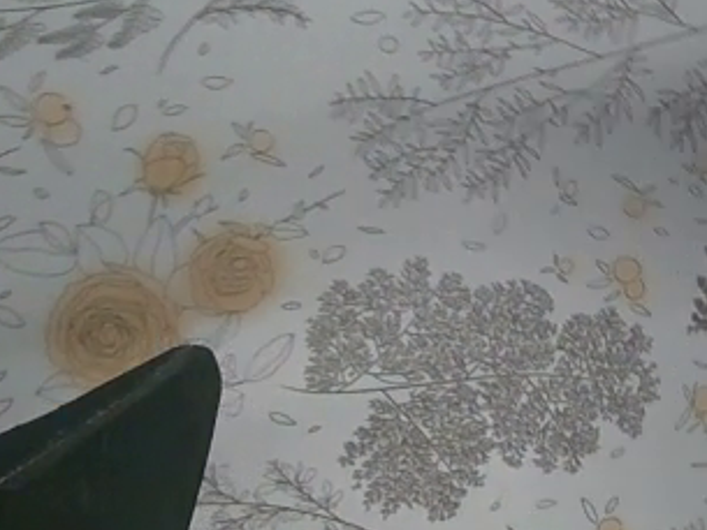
Does the point at (70,508) lie beyond 24 cm of the camera? Write 1 for yes and 0 for no.
=> 0
Does the point at (474,290) lie beyond 70 cm of the camera? Write 1 for yes and 0 for no.
=> 0
Does the point at (193,140) lie beyond 43 cm of the camera? Write 1 for yes and 0 for no.
=> 0
Does the point at (198,332) lie beyond 60 cm of the camera? Write 1 for yes and 0 for no.
=> 0
